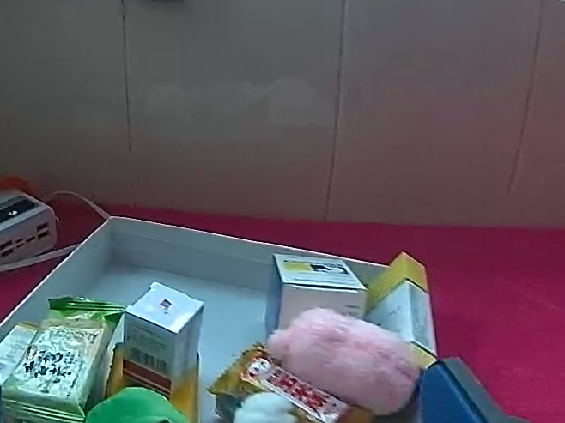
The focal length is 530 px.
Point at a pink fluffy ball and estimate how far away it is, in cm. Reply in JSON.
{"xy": [345, 358], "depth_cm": 23.6}
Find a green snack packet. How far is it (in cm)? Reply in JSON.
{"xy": [57, 362], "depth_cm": 25.8}
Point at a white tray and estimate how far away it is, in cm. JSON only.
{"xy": [169, 238], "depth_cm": 42.1}
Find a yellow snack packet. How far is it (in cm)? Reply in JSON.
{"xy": [298, 396], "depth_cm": 24.5}
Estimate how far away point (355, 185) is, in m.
0.500
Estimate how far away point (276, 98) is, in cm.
47.0
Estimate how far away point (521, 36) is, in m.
0.416
